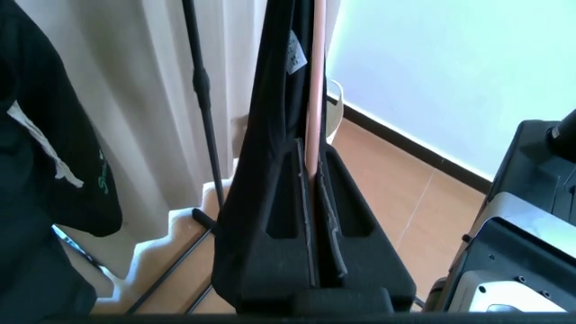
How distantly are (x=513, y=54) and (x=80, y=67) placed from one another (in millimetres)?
1359

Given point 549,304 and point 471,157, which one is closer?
point 549,304

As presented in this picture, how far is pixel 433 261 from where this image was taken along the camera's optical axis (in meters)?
1.271

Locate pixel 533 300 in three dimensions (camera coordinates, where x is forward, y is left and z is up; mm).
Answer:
(325, -283, -155)

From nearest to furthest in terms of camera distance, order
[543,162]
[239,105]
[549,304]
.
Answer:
[549,304], [543,162], [239,105]

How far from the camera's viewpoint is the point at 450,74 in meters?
1.239

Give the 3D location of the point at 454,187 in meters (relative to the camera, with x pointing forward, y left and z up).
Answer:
(1.518, -0.896, -0.127)

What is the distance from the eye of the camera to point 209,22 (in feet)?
2.557

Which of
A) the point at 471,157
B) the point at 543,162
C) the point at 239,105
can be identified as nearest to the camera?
the point at 543,162

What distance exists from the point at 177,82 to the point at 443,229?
1309 mm

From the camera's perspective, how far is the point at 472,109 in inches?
49.94

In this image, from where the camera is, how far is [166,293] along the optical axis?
1107mm

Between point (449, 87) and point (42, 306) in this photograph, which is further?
point (449, 87)

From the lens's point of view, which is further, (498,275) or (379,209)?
(379,209)

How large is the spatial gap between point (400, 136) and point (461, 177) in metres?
0.374

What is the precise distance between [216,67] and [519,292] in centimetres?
85.2

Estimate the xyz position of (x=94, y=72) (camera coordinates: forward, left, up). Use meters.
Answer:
(0.636, 0.416, 0.200)

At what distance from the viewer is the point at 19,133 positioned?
0.332 meters

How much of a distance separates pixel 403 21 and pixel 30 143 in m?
1.338

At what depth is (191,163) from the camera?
107.1cm

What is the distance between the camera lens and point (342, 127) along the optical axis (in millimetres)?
1742

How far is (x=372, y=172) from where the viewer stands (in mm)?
1556

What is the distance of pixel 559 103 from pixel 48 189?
1517mm
